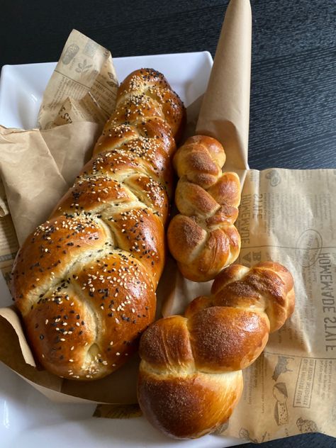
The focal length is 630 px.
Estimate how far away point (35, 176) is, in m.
0.627
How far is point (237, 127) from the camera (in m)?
0.645
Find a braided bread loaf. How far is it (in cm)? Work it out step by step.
Position in the image: (105, 241)
Edges: (60, 375), (160, 75)
Span in the image = sqrt((160 - 60)^2 + (375 - 75)^2) = 316 px
Actual span ≈ 27.9 cm
Depth = focal length * actual span / span in the image = 630 * 27.9 / 316 = 55.6 cm
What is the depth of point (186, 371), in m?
0.510
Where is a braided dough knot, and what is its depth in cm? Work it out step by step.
Position in the image: (203, 210)
Edges: (202, 135), (205, 280)
Span in the image = sqrt((205 - 202)^2 + (280 - 135)^2) = 145 px
Actual span ≈ 13.6 cm
Depth = focal length * actual span / span in the image = 630 * 13.6 / 145 = 59.1 cm
